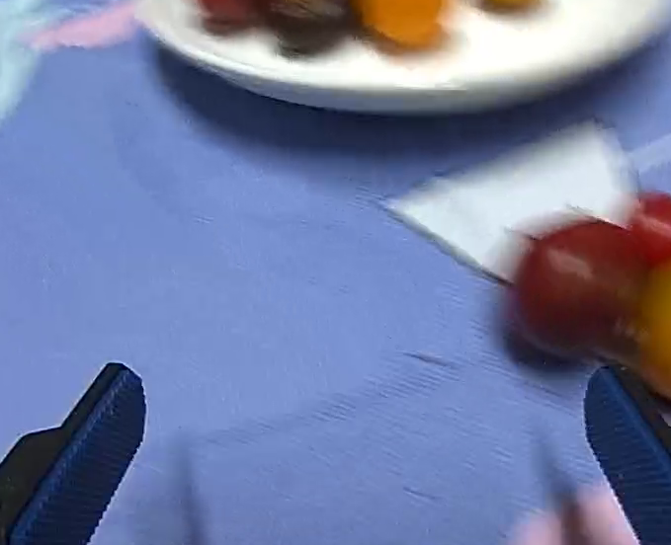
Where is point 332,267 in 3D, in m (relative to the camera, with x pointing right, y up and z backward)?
(-0.001, 0.002, -0.193)

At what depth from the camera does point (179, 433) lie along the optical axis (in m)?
0.169

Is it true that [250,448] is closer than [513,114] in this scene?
Yes

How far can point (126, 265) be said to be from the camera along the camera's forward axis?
8.11 inches

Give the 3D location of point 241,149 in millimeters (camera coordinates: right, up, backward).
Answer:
(-36, 47, -228)

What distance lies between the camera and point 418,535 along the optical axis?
0.471ft

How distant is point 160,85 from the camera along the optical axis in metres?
0.258

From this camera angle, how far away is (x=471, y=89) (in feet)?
0.598

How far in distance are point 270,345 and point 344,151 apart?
0.080 metres

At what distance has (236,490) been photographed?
157 millimetres

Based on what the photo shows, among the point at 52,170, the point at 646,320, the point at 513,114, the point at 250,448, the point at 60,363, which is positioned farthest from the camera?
the point at 52,170

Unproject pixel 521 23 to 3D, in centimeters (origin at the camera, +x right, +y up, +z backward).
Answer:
(8.0, 10.7, -23.7)

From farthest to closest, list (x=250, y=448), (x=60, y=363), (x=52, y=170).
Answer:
(x=52, y=170) > (x=60, y=363) > (x=250, y=448)

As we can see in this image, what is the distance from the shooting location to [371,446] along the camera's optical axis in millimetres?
159

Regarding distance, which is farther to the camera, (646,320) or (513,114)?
(513,114)

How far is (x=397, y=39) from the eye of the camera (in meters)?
0.225

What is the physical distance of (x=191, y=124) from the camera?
240mm

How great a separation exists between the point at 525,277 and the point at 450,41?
132mm

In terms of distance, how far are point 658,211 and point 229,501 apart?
0.473ft

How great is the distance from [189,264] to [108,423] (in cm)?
10.6

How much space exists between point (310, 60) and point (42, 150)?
5.05 inches

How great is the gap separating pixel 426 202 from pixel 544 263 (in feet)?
0.214

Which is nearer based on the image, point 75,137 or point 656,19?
point 656,19
